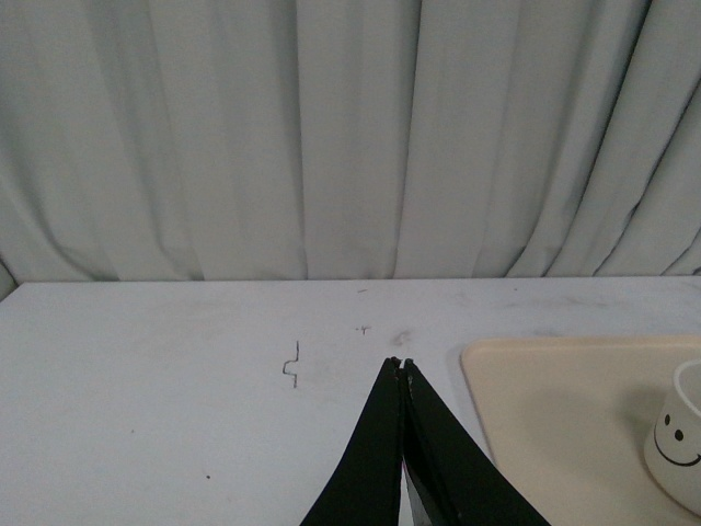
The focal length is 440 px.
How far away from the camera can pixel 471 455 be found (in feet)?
0.23

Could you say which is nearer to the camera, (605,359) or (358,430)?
(358,430)

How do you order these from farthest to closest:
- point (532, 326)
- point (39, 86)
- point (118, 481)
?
point (532, 326), point (39, 86), point (118, 481)

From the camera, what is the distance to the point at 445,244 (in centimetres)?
56.4

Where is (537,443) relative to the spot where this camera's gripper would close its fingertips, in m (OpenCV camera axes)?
(0.154, 0.130, 0.277)

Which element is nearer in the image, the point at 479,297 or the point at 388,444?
the point at 388,444

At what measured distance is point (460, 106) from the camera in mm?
453

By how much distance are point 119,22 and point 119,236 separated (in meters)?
0.24

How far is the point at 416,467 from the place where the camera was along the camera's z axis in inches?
3.10

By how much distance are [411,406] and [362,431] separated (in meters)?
0.01

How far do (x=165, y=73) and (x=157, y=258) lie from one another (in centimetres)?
23.6

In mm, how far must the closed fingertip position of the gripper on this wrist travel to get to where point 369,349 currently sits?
394

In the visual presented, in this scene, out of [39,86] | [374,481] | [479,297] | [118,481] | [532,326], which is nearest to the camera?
[374,481]

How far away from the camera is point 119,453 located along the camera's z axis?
372mm

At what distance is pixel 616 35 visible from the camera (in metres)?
0.43

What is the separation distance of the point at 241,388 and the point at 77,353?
0.20m

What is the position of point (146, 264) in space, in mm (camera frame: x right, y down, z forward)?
(-268, -6, 571)

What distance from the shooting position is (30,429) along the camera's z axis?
394 mm

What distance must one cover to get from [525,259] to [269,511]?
44.2cm

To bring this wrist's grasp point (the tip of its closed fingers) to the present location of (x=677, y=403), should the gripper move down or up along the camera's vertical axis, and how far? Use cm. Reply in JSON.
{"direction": "down", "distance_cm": 7.6}

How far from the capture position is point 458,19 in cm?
40.3

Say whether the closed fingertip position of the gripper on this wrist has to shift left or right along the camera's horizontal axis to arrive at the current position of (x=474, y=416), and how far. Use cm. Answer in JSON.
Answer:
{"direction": "right", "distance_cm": 10.7}

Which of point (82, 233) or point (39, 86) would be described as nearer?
point (39, 86)

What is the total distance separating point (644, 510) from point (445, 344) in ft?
0.74

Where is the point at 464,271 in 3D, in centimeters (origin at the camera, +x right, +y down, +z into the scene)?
(15.7, 0.3, 59.9)

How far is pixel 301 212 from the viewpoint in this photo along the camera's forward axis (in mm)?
527

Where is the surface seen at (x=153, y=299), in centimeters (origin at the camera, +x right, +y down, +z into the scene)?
(-25.6, 4.0, 56.9)
